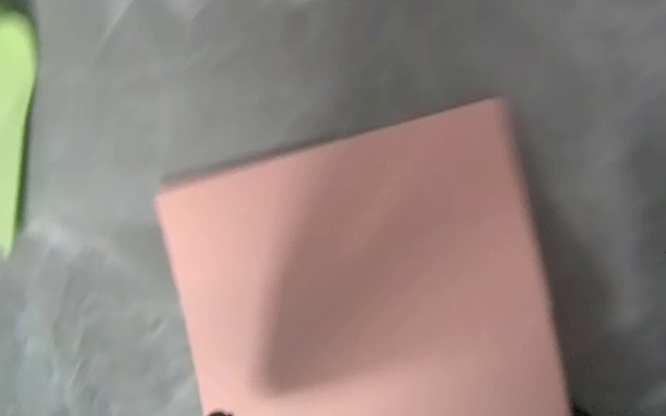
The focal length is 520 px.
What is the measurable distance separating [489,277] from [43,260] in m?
0.116

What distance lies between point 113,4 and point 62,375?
0.339ft

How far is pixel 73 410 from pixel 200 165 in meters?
0.094

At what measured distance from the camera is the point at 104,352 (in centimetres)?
14.9

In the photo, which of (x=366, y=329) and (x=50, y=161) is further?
(x=50, y=161)

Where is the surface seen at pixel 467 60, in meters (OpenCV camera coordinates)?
(0.022, -0.023, 0.082)

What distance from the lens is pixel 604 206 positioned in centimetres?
8.1

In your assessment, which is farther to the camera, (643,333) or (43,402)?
(43,402)

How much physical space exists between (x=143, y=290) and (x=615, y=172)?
107 millimetres

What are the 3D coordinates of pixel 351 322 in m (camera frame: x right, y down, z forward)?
(0.004, 0.020, 0.106)

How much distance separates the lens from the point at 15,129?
129 millimetres

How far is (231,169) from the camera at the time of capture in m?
0.109

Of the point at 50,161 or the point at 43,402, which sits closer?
the point at 50,161

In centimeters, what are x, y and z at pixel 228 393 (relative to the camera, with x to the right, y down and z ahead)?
(-2.4, 4.0, 13.1)

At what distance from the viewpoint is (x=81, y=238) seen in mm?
136

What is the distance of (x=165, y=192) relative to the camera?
11.9 cm

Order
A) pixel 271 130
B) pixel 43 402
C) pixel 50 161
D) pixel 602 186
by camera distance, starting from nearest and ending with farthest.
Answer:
pixel 602 186, pixel 271 130, pixel 50 161, pixel 43 402

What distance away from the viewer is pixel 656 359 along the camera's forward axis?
8.7 cm

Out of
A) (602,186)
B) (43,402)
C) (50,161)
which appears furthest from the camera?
(43,402)

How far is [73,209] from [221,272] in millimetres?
43

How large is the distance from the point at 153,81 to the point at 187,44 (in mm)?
12

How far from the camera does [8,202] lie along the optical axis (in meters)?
0.141

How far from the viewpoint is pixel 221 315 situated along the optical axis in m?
0.123
